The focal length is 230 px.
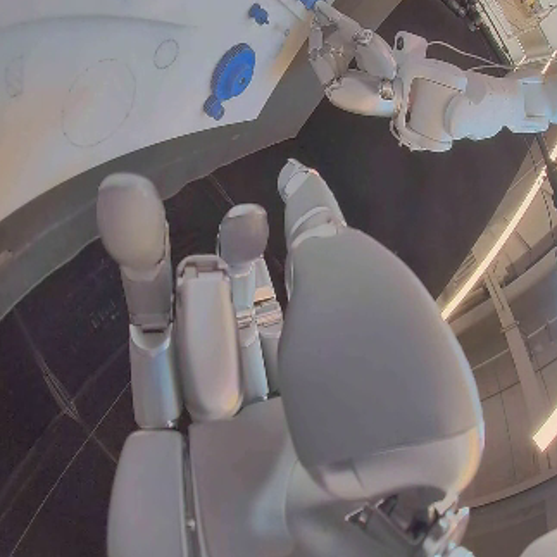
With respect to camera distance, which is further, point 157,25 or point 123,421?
point 123,421

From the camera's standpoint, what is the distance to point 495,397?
1.753 meters

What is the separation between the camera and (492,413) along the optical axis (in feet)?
5.722

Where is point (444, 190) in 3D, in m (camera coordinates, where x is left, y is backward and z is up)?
(-0.823, -0.930, 0.347)

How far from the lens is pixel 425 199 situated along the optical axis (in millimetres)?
943

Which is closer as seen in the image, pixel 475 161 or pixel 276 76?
pixel 276 76

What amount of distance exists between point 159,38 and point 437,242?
4.184 ft

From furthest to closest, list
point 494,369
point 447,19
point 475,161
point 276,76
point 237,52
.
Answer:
1. point 494,369
2. point 475,161
3. point 447,19
4. point 276,76
5. point 237,52

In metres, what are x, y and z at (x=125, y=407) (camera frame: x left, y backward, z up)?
(0.446, -0.560, -0.299)

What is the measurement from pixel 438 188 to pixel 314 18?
40.14 inches

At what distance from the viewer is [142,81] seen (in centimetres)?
14.6

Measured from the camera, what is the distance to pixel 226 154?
1.374 feet

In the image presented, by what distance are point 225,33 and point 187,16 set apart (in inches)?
2.59

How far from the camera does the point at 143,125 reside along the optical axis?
18.4cm

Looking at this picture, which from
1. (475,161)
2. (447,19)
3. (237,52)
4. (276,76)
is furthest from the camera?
(475,161)

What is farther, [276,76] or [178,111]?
[276,76]

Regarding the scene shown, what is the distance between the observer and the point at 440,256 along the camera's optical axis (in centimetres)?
103.8

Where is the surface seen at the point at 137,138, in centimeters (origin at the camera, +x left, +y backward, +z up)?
(14.2, -19.0, 10.5)

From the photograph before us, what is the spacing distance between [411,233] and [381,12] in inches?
31.99

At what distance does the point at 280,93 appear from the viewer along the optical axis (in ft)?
1.289

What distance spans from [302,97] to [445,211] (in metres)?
0.925

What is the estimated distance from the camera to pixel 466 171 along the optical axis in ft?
2.943

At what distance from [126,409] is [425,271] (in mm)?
1346
